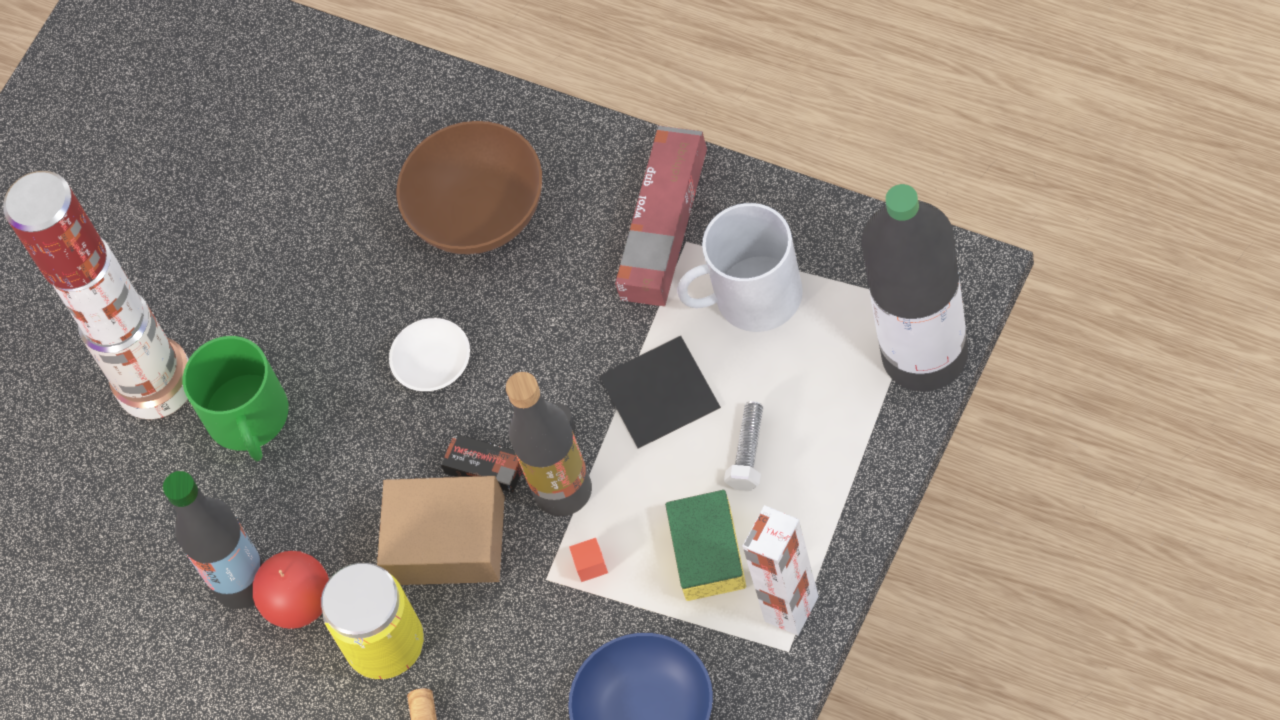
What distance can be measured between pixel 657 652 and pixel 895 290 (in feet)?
1.387

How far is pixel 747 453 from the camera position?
313.3 cm

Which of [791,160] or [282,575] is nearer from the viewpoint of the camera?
[282,575]

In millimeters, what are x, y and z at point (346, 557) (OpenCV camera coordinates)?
(-296, 199, 3174)

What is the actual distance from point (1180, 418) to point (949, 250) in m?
1.038

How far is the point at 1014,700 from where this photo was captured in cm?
377.4

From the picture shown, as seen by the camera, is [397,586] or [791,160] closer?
[397,586]

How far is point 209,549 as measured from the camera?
3041mm

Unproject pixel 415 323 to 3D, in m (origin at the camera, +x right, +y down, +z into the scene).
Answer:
(-0.233, -0.038, 3.265)

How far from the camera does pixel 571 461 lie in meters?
3.077

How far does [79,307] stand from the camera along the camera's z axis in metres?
3.087

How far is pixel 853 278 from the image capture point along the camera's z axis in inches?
127.36

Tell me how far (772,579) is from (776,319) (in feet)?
1.165

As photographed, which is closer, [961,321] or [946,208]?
[961,321]

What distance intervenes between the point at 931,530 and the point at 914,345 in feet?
2.800

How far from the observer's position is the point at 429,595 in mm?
3141

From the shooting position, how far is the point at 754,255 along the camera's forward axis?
3.256 m

